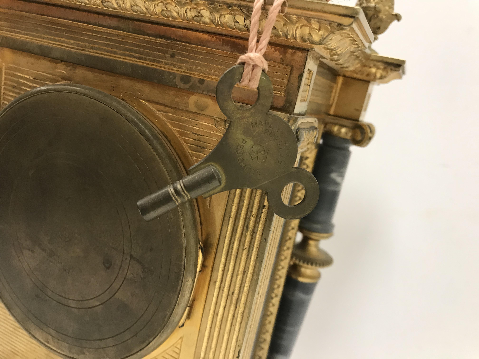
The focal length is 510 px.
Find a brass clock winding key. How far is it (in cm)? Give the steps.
Position in the image: (244, 158)
Opposite edges: (142, 214), (292, 131)
Size in pixels = √((292 − 142)² + (214 − 131)²) = 171 px
True size ≈ 5.3 cm
Depth = focal length × true size ÷ size in pixels = 510 × 5.3 ÷ 171 = 15.8 cm
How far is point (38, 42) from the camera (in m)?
0.198
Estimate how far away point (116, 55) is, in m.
0.185
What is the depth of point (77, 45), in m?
0.191
